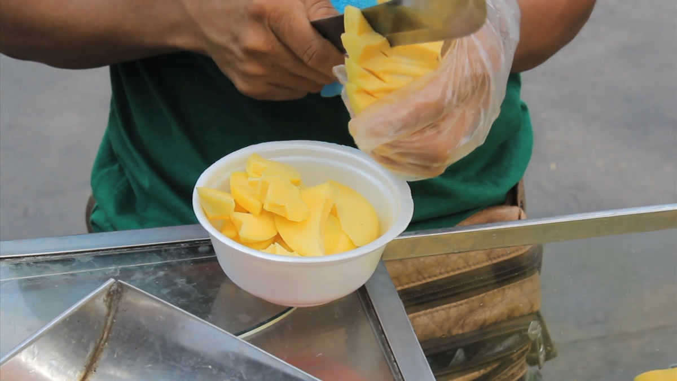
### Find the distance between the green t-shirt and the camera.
890 millimeters.

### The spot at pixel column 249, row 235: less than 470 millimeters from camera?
No.

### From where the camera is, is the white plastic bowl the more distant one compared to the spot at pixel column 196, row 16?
No.

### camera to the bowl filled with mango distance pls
702 millimeters.

